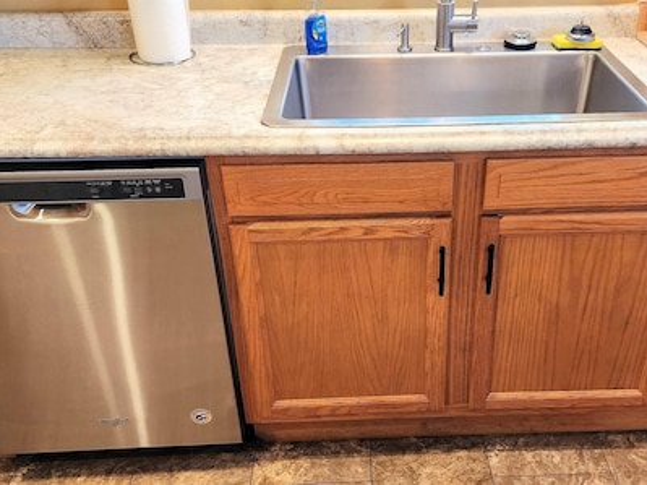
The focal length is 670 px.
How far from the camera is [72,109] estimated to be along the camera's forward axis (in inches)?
54.6

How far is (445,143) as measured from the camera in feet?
3.99

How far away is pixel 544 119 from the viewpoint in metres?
1.24

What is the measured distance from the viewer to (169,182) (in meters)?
1.27

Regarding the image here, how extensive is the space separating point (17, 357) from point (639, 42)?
5.44 ft

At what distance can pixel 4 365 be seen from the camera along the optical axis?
60.1 inches

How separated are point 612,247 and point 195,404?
1.00 meters

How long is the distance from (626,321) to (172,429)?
108 centimetres

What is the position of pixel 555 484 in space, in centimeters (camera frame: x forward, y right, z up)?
(160, 57, -59)

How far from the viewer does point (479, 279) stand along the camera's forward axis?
4.62 feet

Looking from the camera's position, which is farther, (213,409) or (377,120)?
(213,409)

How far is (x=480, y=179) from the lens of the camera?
50.4 inches

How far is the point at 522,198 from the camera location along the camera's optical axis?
1.30m

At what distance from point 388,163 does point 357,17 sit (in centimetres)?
62

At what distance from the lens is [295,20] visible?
1725 mm

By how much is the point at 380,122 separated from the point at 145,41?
68 centimetres

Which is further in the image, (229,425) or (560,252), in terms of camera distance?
(229,425)

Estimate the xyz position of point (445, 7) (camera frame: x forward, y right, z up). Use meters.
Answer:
(1.61, 0.29, 0.57)

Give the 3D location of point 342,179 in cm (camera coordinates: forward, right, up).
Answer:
(128, 4, 12)

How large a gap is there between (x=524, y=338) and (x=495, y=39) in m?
0.79
